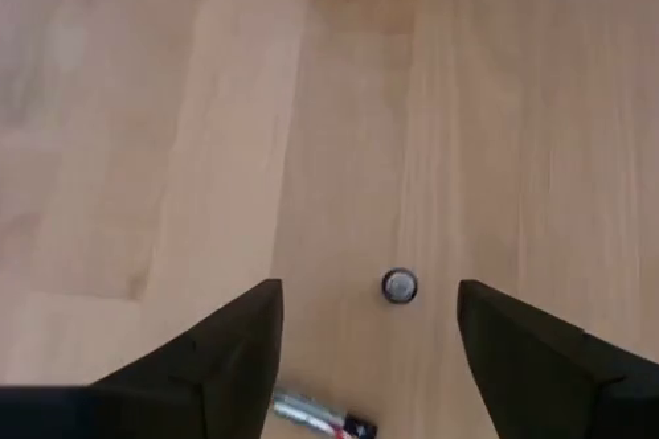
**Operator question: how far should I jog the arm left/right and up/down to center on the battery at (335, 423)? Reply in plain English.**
I'd say 0.01 meters left and 0.07 meters down.

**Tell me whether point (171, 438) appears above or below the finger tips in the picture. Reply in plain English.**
In the picture, point (171, 438) is below the finger tips.

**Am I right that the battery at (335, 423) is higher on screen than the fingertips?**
No.

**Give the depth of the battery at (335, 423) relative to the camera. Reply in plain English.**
0.16 meters or so.

